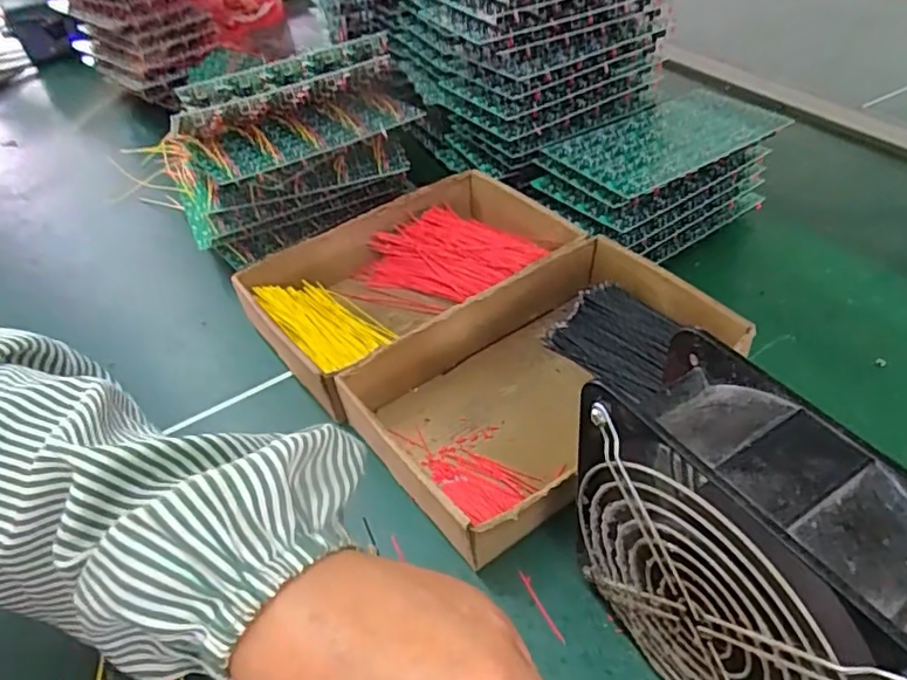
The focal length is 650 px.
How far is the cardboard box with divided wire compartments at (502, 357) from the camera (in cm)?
46.0
